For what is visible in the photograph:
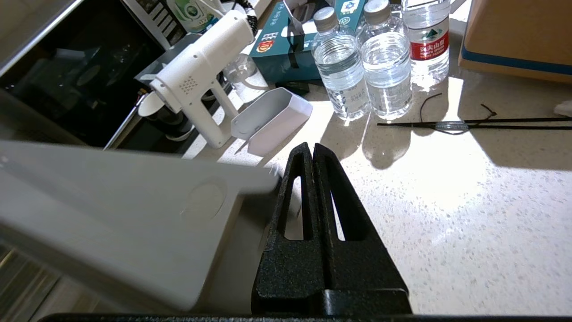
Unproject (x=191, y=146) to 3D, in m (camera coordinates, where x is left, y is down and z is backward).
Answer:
(0.244, -0.041, -0.734)

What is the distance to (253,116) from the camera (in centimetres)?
66.9

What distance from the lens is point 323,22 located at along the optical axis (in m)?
0.440

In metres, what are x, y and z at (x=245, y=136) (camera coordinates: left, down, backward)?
(0.095, -0.059, -0.662)

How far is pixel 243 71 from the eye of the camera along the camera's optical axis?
28.52 inches

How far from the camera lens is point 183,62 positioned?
56.5cm

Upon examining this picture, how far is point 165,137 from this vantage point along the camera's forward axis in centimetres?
78.5

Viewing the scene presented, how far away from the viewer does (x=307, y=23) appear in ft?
2.130

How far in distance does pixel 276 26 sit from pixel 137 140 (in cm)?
48.9

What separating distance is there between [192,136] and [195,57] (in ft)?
0.777

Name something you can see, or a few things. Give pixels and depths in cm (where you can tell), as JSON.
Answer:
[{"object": "cardboard box", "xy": [518, 36]}, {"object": "teal box", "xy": [286, 49], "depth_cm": 63.4}, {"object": "white tray", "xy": [272, 118], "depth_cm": 65.5}, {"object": "speckled stone counter", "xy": [447, 214]}]

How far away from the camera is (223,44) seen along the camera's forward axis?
595 millimetres

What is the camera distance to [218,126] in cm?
66.3
